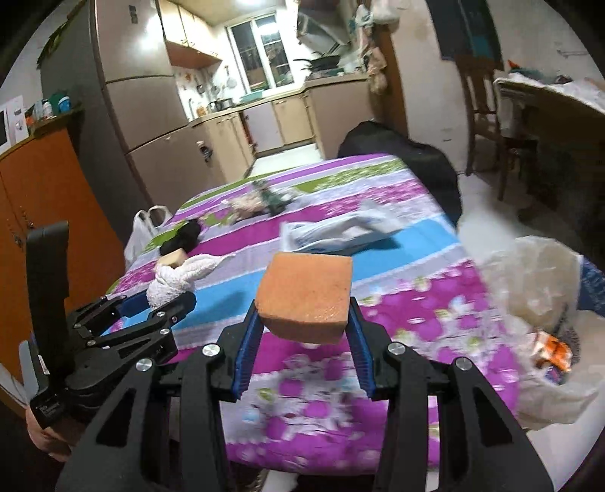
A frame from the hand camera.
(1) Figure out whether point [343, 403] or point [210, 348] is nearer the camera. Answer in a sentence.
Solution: In this photo, of point [210, 348] and point [343, 403], the one closer to the camera is point [210, 348].
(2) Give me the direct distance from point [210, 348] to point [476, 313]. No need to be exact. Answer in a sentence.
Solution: Taking depth into account, point [210, 348] and point [476, 313] are 21 centimetres apart.
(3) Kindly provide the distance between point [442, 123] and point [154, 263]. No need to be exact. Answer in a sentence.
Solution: The actual distance between point [442, 123] and point [154, 263] is close to 174 centimetres.
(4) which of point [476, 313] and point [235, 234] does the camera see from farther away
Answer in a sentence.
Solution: Of point [476, 313] and point [235, 234], the more remote from the camera is point [235, 234].
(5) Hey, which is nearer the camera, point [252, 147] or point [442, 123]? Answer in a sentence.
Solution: Looking at point [252, 147] and point [442, 123], the camera sits closer to point [442, 123].
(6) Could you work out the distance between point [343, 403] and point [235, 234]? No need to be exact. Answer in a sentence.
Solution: Going straight from point [343, 403] to point [235, 234] covers 30 centimetres.
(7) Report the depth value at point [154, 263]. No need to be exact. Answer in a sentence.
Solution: The z-distance from the camera to point [154, 263] is 37 centimetres.
